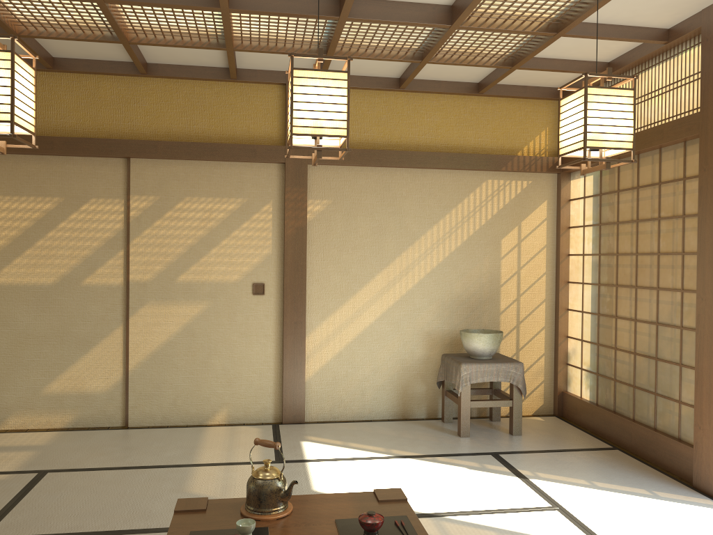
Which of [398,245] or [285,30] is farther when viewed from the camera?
[398,245]

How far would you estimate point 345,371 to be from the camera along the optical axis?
5411mm

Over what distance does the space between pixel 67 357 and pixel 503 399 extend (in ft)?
11.8

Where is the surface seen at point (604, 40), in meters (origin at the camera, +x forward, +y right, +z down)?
(4.40, 1.77, -1.62)

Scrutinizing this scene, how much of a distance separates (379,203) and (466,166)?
2.77ft

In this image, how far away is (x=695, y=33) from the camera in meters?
3.99

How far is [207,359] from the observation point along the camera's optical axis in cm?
523

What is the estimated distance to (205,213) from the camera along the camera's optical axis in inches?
205

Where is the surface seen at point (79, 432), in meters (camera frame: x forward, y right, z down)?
(4.93, -2.21, 1.31)

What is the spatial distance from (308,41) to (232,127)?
1180 millimetres

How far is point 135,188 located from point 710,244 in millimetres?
4244

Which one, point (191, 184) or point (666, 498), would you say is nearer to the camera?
point (666, 498)

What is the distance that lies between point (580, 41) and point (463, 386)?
2719 millimetres

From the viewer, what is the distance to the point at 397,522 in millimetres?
2469

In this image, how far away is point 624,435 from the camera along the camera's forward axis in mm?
4693

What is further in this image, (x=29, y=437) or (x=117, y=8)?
(x=29, y=437)

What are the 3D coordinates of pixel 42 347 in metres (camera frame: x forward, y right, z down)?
(5.04, -2.56, 0.66)

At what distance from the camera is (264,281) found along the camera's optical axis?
5.29 meters

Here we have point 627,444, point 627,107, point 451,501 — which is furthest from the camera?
point 627,444

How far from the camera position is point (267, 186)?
5288 mm

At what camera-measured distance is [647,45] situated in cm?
440

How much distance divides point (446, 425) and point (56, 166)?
3.88 m

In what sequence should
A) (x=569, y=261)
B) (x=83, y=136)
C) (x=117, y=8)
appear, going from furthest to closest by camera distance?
(x=569, y=261)
(x=83, y=136)
(x=117, y=8)
